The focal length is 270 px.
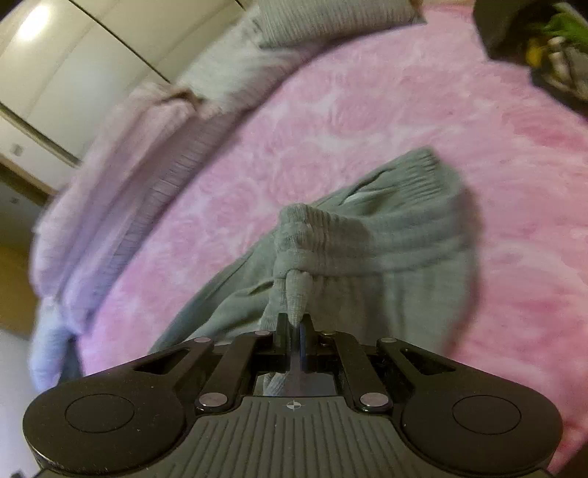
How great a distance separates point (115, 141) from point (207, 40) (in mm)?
1576

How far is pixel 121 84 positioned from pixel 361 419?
2.177m

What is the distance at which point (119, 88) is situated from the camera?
1.358 m

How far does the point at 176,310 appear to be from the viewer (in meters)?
0.454

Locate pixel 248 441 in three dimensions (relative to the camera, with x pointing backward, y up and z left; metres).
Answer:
(-0.044, -0.037, 0.010)

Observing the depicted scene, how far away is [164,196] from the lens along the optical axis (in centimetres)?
61.7

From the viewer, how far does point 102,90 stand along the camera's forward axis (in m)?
1.288

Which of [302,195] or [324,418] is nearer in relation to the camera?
[324,418]

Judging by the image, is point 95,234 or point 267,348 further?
point 95,234

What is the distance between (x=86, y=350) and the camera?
647 mm

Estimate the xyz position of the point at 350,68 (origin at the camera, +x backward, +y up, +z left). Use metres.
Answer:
(-0.480, 0.397, -0.112)

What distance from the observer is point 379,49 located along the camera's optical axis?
1.509ft

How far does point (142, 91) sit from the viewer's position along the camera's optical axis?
504 mm

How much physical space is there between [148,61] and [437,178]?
203.5 cm

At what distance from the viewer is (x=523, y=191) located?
21.7 cm

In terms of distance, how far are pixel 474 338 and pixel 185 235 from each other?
0.530m

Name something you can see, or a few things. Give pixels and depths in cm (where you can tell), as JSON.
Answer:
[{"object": "pants", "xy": [367, 265]}, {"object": "grey pillow", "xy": [330, 22], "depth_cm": 47.7}, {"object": "ribbed elastic waistband", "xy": [330, 235]}]

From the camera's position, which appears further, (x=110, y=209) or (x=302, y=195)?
(x=110, y=209)
